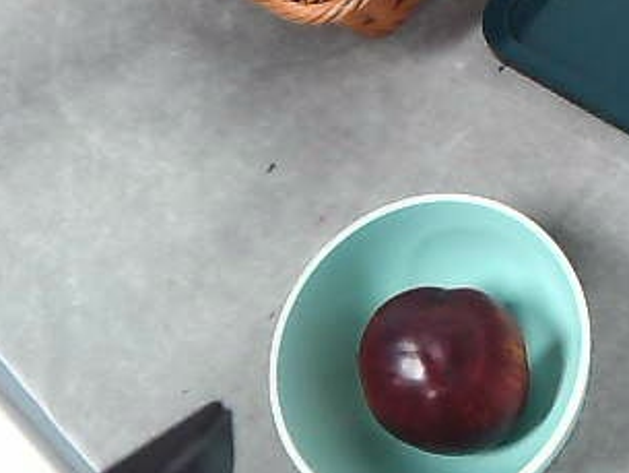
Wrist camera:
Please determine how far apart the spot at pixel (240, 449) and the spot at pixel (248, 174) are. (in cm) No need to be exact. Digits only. 13
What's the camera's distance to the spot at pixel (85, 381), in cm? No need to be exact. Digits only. 46
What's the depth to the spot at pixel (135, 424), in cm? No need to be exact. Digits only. 44
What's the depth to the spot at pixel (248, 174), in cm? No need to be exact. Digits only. 47
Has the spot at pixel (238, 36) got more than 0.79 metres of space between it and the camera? No.
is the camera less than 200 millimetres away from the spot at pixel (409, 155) No.
